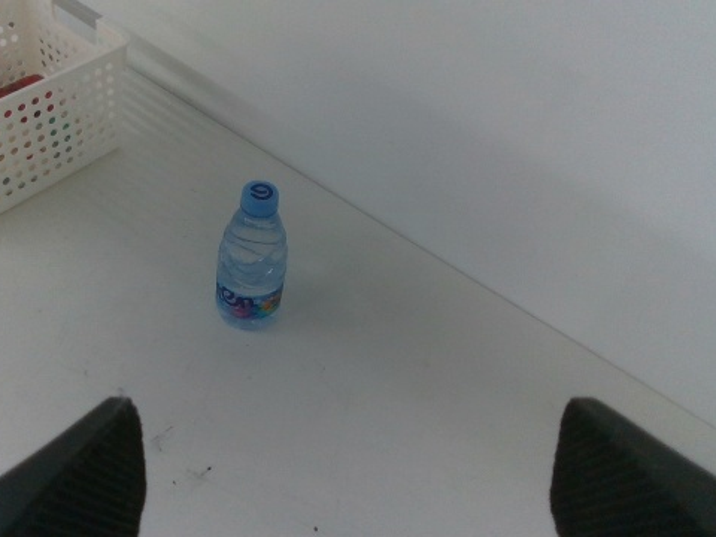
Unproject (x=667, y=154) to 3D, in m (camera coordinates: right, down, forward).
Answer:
(0.251, -0.093, 0.570)

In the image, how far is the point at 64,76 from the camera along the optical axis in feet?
2.106

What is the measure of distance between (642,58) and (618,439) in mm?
508

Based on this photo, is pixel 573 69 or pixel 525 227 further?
pixel 525 227

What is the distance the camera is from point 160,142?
0.820 meters

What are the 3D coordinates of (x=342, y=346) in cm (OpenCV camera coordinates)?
(-1.6, 8.0, 69.1)

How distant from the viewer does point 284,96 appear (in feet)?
2.555

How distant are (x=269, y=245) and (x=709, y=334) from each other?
16.23 inches

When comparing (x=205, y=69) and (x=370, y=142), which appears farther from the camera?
(x=205, y=69)

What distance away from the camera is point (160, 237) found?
724 mm

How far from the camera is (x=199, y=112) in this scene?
2.873 feet

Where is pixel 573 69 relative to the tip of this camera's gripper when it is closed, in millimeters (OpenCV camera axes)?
(178, -195, 452)

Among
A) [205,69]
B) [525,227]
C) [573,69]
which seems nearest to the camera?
[573,69]

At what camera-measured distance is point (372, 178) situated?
2.553ft

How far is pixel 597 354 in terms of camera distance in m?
0.741

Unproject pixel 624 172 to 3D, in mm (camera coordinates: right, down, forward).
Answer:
(228, -83, 599)

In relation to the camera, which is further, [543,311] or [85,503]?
[543,311]

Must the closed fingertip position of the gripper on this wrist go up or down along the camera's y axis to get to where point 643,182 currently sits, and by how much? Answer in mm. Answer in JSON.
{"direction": "up", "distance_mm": 105}

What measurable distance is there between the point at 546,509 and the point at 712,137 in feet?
1.123

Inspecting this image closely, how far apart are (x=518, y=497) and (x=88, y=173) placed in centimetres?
57.0

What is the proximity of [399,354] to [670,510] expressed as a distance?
618 mm

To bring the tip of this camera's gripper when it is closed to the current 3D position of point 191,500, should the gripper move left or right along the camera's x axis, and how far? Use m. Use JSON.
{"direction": "left", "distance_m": 0.137}

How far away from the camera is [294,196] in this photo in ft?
2.691

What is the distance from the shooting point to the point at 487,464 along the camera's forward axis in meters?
0.638

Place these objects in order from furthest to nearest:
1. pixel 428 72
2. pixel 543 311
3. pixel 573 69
pixel 543 311 → pixel 428 72 → pixel 573 69

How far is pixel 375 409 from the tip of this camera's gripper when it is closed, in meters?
0.543

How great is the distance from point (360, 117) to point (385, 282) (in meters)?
0.184
